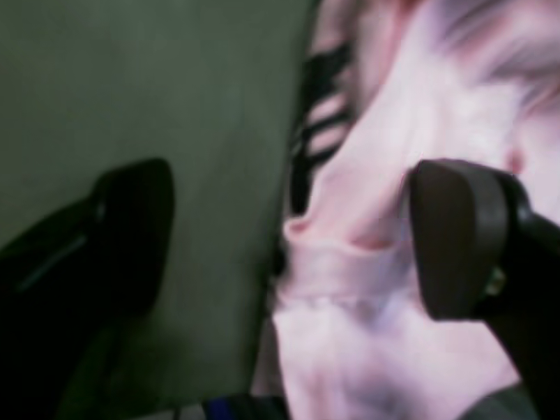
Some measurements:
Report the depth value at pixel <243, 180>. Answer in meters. approx. 0.130 m
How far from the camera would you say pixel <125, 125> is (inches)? approx. 4.4 in
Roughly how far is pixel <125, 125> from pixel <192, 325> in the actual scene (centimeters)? approx. 7.3 cm
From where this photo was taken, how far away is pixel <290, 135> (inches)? approx. 5.0 in
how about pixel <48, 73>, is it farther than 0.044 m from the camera yes
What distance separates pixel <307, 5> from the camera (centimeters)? approx. 12.0 cm
